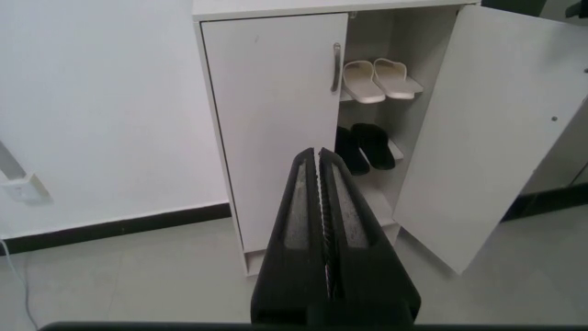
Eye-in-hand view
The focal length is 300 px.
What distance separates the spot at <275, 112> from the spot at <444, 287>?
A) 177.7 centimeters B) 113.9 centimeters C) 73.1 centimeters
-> C
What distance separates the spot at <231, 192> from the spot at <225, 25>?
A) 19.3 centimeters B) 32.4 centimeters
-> B
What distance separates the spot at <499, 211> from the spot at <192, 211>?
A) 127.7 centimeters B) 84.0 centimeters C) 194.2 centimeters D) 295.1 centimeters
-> B
